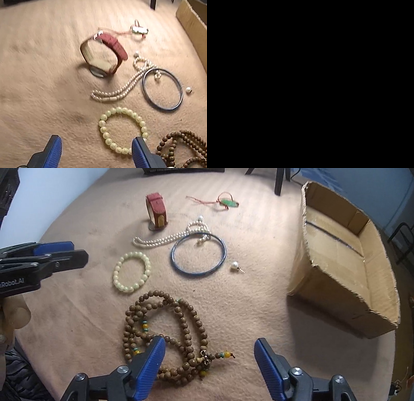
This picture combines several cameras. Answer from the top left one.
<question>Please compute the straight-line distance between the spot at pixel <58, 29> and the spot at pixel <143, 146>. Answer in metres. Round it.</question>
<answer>About 0.24 metres apart.</answer>
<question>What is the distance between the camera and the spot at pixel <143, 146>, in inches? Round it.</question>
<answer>I'd say 4 inches.</answer>
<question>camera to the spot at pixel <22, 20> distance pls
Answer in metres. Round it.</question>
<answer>About 0.27 metres.</answer>
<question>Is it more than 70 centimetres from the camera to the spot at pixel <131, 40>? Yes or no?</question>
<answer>no</answer>
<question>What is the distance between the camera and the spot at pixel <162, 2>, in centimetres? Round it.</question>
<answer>Its depth is about 42 centimetres.</answer>
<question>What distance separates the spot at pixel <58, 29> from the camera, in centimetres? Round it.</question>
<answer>Looks like 26 centimetres.</answer>
